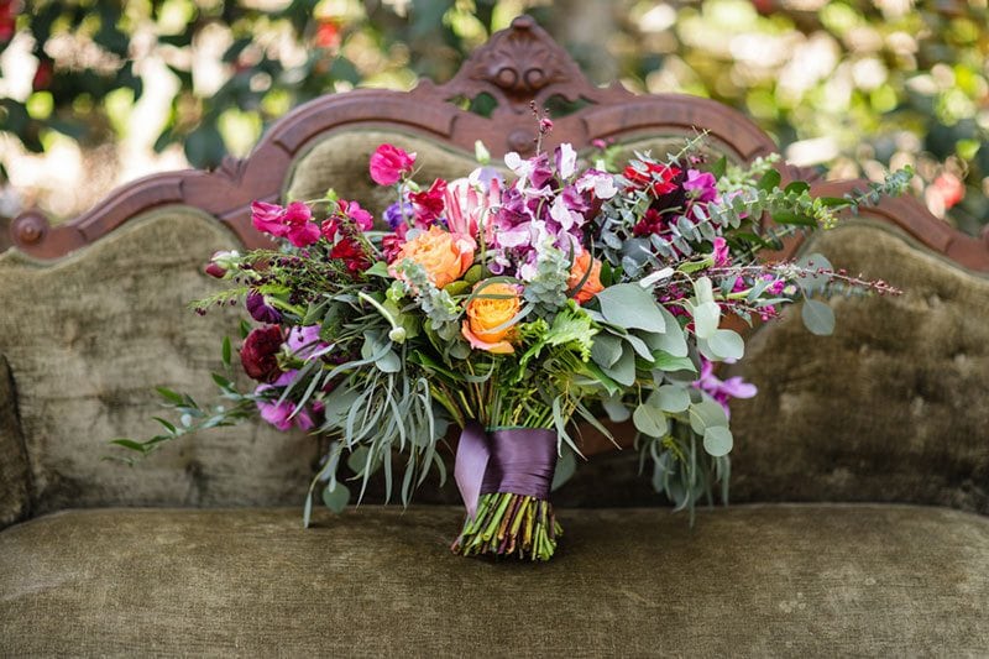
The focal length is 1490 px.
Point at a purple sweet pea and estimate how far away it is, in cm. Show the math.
Location: (723, 386)
Edge pixels: (699, 377), (751, 397)
Size in the image = sqrt((751 - 699)^2 + (397 - 377)^2) = 56 px
True size ≈ 5.7 cm
Distance = focal length * true size / size in the image = 1490 * 5.7 / 56 = 151.7 cm
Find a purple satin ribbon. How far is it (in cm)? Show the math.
Location: (505, 463)
Edge pixels: (454, 470), (555, 455)
Size in the image = sqrt((555 - 454)^2 + (470 - 455)^2) = 102 px
True size ≈ 9.0 cm
Distance = focal length * true size / size in the image = 1490 * 9.0 / 102 = 131.5 cm
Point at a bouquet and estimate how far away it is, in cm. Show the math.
Location: (517, 322)
Edge pixels: (121, 439), (888, 284)
Size in the image = sqrt((888 - 121)^2 + (439 - 284)^2) = 783 px
True size ≈ 68.5 cm
Distance = focal length * true size / size in the image = 1490 * 68.5 / 783 = 130.4 cm
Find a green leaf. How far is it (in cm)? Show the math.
Location: (631, 308)
Edge pixels: (598, 293), (665, 324)
Size in the image = sqrt((665 - 598)^2 + (324 - 293)^2) = 74 px
True size ≈ 6.2 cm
Distance = focal length * true size / size in the image = 1490 * 6.2 / 74 = 124.8 cm
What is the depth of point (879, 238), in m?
1.68
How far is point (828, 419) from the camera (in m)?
1.69
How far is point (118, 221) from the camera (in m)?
1.60
